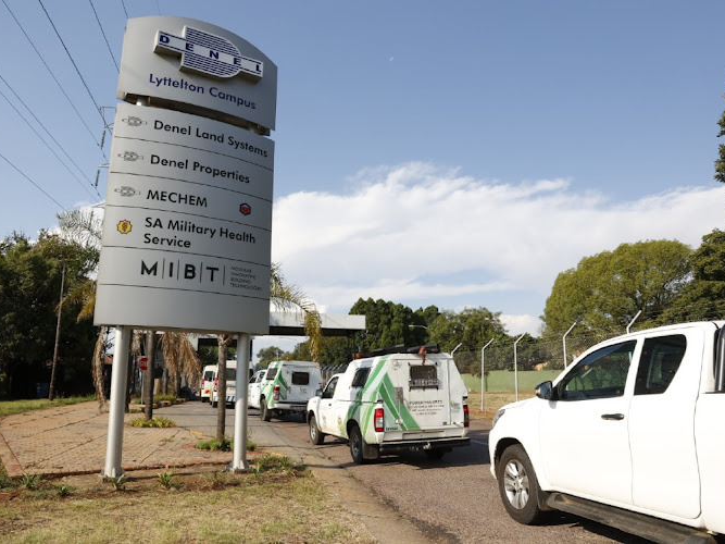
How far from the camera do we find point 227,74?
9.90 metres

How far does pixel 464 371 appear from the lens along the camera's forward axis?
85.2 feet

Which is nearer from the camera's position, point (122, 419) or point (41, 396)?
point (122, 419)

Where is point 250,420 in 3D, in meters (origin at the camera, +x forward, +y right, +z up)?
(21.75, -4.17, -5.52)

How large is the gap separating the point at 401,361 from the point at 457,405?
1.34 metres

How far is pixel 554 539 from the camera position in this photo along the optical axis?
5950 mm

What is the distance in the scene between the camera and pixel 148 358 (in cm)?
1891

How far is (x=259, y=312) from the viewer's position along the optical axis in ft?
32.3

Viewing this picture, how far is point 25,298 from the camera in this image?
37.8 meters

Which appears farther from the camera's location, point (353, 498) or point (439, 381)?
point (439, 381)

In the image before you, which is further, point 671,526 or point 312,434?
point 312,434

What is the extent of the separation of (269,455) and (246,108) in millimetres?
6306

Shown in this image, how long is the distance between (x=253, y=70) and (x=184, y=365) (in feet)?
67.1

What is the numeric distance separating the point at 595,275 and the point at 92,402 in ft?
158

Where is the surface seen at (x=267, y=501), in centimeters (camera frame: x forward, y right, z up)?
(731, -118, -286)

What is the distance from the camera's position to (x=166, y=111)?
30.4 feet

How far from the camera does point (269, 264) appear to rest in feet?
33.2

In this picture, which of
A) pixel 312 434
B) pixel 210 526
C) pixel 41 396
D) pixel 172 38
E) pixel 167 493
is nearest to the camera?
pixel 210 526

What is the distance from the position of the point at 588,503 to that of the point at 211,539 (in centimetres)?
356

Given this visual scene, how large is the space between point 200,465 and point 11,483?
2.84m

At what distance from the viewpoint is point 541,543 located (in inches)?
229

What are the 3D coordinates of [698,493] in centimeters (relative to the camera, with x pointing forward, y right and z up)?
(429, 245, -161)

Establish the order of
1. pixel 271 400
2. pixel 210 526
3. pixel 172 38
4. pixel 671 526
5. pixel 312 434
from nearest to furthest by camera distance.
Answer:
pixel 671 526, pixel 210 526, pixel 172 38, pixel 312 434, pixel 271 400
